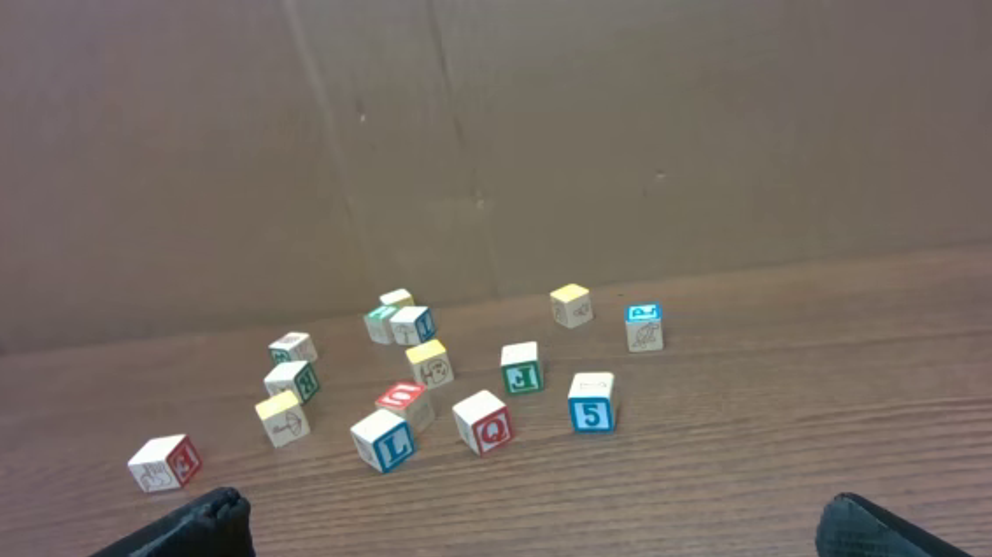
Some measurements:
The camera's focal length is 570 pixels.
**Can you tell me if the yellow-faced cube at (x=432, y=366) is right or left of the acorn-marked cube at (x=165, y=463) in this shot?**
Right.

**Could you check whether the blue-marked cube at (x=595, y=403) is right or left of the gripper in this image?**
Right.

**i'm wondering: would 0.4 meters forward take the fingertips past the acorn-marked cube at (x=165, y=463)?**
Yes.

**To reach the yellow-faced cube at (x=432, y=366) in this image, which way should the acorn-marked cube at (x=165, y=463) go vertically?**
Up.

